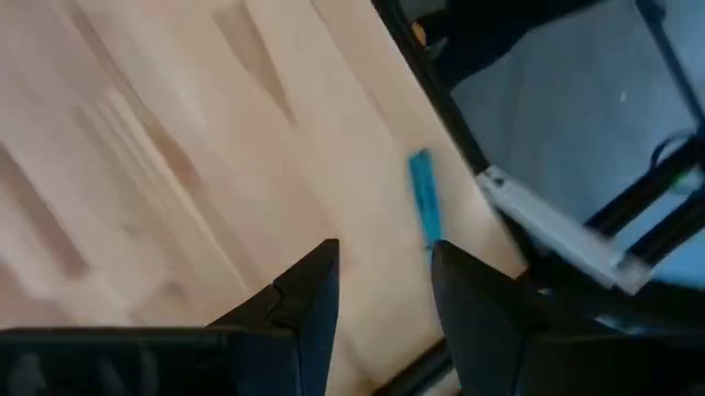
the USB port at (424,209) offset from gripper (L/R)	Right: 5.2 centimeters.
forward reach from the fingertips to the USB port at (424,209)	20.5 centimeters.
